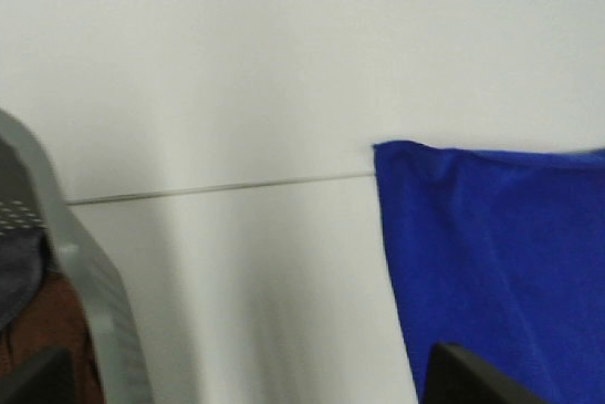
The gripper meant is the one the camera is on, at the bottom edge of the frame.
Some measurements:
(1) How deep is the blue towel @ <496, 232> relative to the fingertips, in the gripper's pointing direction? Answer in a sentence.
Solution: Looking down the gripper's axis, the fingertips are behind the blue towel @ <496, 232> by 11.1 inches.
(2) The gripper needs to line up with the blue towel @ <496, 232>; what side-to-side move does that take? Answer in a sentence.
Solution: I need to move sideways to line up with the blue towel @ <496, 232>, and the move is 7.4 inches right.
